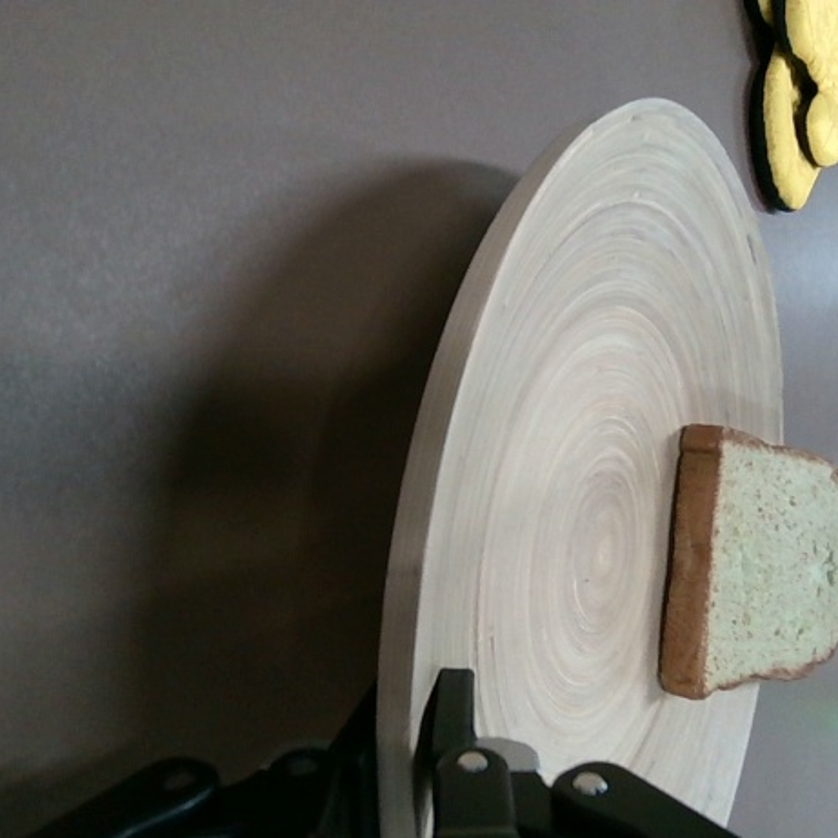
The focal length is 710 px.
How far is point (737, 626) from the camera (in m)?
0.297
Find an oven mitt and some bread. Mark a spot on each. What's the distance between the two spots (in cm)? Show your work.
Oven mitt: pixel (815, 28), depth ≈ 44.5 cm
Bread: pixel (762, 513), depth ≈ 30.7 cm
Offset across the image ≈ 31.0 cm
Depth offset = 44.5 - 30.7 = 13.8 cm
Total distance = √(offset across the image² + depth offset²) = √(31.0² + 13.8²) = 33.9 cm
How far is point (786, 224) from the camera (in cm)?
50.7
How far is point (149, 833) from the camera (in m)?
0.101
